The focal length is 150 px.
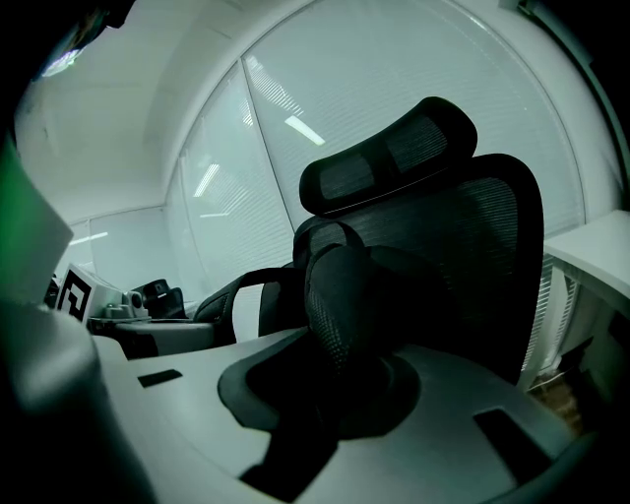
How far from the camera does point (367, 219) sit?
287mm

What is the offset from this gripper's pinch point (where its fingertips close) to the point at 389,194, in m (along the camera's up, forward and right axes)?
(0.166, 0.151, 0.144)

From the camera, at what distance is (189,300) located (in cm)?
172.6

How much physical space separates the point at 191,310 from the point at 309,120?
2058 millimetres

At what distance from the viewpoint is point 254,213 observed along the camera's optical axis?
2.186ft

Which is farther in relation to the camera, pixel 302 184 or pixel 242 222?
pixel 242 222

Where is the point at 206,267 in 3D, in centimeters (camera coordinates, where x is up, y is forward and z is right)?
(-11.9, 109.7, -95.3)

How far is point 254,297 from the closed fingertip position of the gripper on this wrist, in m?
0.843

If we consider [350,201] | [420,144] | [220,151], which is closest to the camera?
[420,144]

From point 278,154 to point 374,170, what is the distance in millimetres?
456

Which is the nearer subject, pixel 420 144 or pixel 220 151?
pixel 420 144

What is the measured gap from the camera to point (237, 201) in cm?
70.9

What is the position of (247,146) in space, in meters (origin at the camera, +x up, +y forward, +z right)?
(0.529, 0.598, -0.344)

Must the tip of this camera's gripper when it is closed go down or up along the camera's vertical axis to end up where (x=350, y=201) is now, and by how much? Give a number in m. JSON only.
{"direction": "up", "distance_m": 0.163}

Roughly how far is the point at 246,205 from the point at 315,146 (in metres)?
0.435

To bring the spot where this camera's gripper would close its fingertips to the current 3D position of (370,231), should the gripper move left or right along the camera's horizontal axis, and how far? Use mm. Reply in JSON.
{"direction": "right", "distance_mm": 115}

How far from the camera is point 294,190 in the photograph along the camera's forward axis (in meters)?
0.541

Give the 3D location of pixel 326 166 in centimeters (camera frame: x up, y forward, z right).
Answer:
(20.2, 31.8, 2.0)

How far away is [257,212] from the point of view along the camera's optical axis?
656 mm

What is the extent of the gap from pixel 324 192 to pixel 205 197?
3.362ft

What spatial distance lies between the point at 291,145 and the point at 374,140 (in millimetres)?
363

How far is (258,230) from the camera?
681 millimetres

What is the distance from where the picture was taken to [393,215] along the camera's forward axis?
263mm

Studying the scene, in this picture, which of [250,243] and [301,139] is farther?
[250,243]

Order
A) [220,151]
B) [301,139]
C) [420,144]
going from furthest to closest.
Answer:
[220,151] → [301,139] → [420,144]

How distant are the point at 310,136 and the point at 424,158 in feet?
1.391

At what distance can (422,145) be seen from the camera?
0.190m
